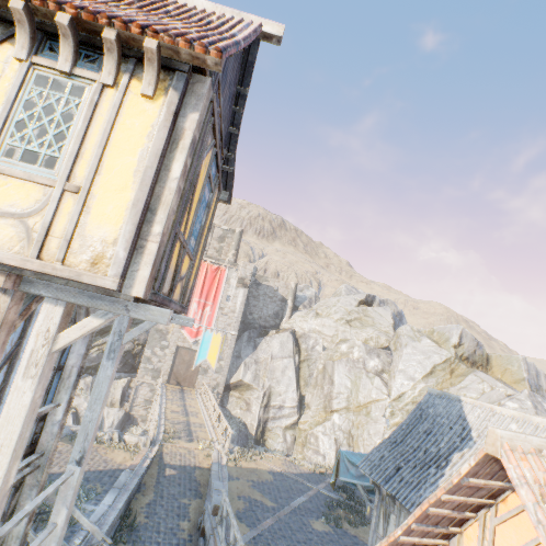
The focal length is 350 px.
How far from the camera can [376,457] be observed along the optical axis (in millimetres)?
11736

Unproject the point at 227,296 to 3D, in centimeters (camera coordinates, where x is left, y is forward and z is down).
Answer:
(530, 4112, 274)

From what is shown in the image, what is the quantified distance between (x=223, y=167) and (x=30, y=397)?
605 cm

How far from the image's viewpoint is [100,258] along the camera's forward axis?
4.00 m

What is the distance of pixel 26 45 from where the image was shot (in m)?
4.19

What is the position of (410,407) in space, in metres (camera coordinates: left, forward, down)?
(-12.24, 31.21, 11.92)

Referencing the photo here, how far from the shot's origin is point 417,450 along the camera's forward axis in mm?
11049

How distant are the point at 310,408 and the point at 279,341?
8.37 m

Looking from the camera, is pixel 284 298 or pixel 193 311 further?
pixel 284 298

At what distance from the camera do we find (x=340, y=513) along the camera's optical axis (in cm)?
1622

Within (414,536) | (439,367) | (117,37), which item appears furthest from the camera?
(439,367)

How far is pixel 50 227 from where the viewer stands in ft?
13.1

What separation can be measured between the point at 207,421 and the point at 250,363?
14249 mm

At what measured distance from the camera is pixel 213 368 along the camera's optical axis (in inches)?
176

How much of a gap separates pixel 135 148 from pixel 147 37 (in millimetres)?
1268

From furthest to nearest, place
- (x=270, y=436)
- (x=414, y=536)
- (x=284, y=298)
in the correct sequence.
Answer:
1. (x=284, y=298)
2. (x=270, y=436)
3. (x=414, y=536)

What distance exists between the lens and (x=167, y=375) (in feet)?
121

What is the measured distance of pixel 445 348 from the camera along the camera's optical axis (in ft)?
113

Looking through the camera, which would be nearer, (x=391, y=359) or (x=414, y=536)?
(x=414, y=536)

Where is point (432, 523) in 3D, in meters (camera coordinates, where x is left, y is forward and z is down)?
(-2.45, 5.42, 3.85)

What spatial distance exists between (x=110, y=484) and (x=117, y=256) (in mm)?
13999

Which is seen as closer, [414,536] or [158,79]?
[158,79]

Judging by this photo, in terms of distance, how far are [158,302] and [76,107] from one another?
8.45 feet
